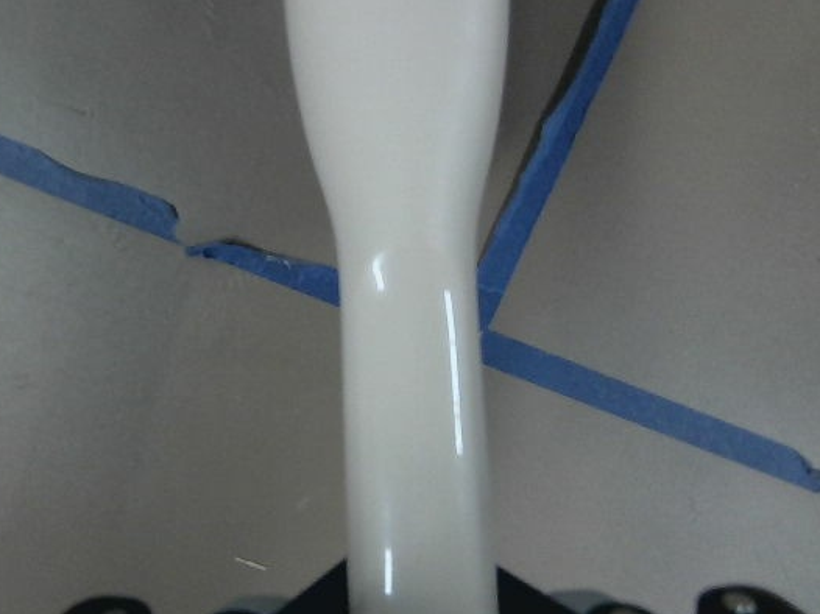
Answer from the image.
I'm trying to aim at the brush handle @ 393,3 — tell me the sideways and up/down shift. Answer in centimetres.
Left by 0.5 centimeters; up by 11.2 centimeters
